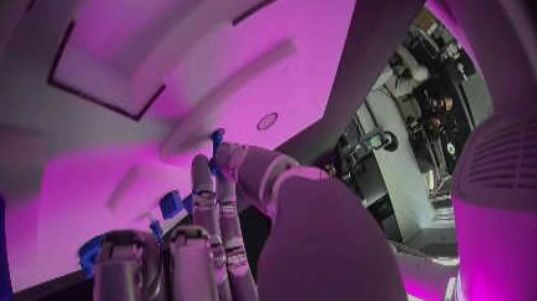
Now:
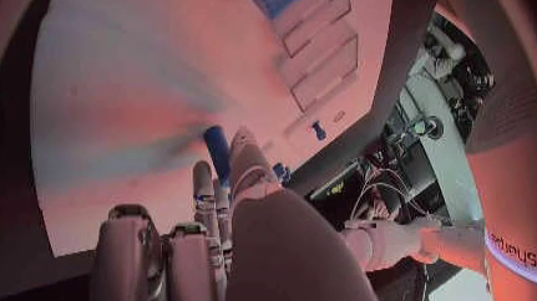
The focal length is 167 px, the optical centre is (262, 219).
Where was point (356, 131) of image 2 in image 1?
[304, 142]
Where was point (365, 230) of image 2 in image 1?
hidden
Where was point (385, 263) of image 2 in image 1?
out of view
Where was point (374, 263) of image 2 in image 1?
out of view
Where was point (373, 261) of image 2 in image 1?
out of view
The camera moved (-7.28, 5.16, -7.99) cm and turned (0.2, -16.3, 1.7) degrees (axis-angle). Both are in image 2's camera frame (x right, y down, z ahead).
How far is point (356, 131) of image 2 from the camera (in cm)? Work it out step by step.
In image 1: (304, 142)
Lens distortion: too large to triangulate
Estimated depth ≈ 34.8 cm
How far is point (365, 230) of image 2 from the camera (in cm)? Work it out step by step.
In image 1: hidden, so can't triangulate
Estimated depth ≈ 37.8 cm
